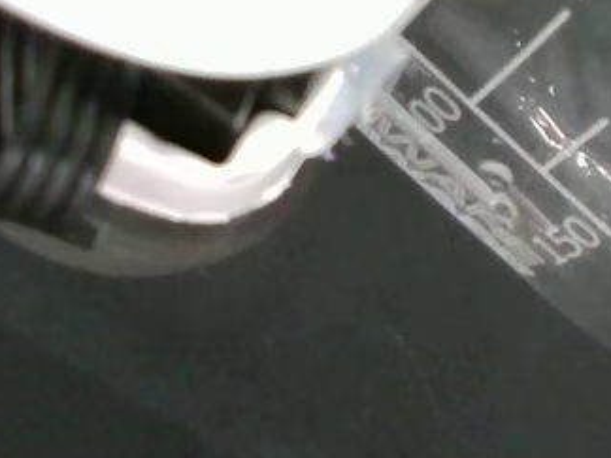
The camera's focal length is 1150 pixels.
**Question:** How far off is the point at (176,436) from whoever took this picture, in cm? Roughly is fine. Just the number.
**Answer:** 26

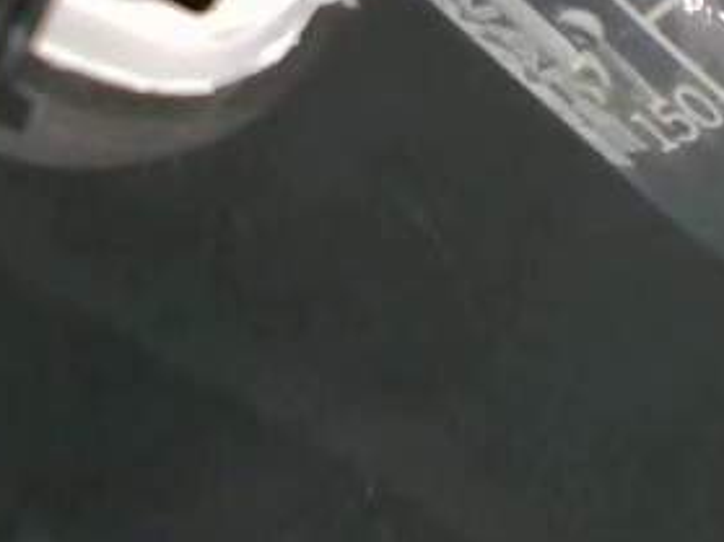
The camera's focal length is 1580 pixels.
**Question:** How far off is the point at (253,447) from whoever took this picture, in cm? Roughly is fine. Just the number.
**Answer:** 27

